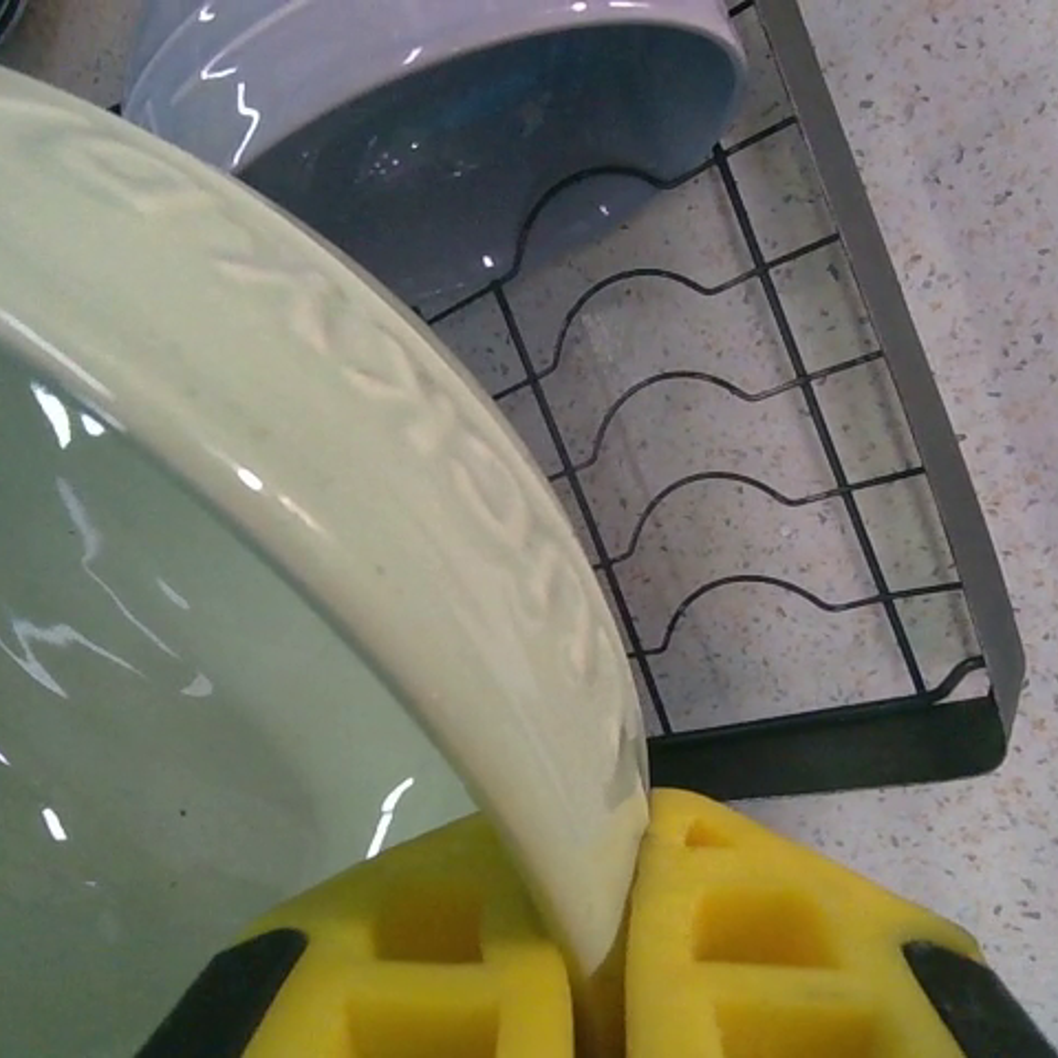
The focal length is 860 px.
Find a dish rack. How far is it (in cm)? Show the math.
Location: (713, 380)
Edge pixels: (613, 171), (838, 788)
Size in pixels = sqrt((838 - 613)^2 + (788 - 171)^2) = 657 px
Physical size ≈ 20.3 cm
Depth = focal length * physical size / size in pixels = 860 * 20.3 / 657 = 26.6 cm
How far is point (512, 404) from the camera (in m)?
0.34
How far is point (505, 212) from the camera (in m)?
0.29
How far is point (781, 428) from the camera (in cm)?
28.9
